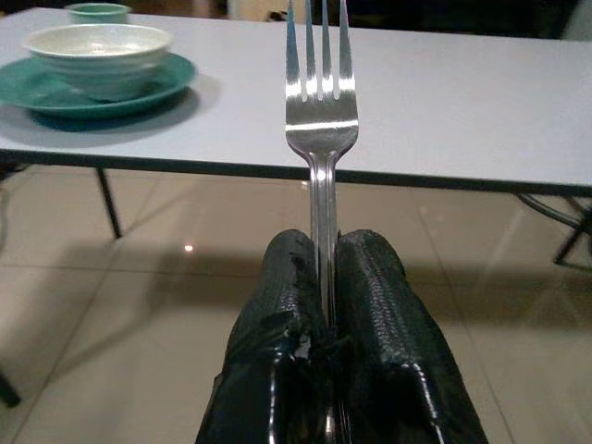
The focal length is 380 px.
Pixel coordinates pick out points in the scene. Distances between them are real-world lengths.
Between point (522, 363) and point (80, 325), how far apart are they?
3.440 feet

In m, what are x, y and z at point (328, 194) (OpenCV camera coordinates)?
(0.009, -0.007, 0.105)

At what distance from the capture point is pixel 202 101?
1.443 feet

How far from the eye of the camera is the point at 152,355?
33.54 inches

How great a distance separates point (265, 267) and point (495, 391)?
3.139 feet

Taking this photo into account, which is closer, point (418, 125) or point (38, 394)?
point (418, 125)

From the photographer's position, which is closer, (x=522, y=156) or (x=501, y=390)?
(x=522, y=156)

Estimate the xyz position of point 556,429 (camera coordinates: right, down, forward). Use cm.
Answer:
(54.0, 44.1, 79.3)

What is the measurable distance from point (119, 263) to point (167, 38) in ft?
2.610

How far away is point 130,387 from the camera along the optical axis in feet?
2.655

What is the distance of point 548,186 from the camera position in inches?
13.31

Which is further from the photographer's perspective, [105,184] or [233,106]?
[105,184]

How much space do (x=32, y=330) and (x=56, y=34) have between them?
75.8 cm

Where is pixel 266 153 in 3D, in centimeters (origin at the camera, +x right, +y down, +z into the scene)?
(-2.9, -6.1, 35.5)

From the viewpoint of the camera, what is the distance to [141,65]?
39.0cm

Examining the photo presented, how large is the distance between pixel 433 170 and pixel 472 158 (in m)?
0.052

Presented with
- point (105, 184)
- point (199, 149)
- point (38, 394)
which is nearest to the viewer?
point (199, 149)

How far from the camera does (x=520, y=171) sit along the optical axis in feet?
1.144

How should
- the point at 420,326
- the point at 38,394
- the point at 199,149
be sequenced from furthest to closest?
the point at 38,394 → the point at 199,149 → the point at 420,326

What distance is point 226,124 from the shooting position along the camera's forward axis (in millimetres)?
396

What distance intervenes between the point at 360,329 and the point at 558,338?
111.4 cm

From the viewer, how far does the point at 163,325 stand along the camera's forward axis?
90.6 centimetres

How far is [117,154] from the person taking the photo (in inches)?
13.36
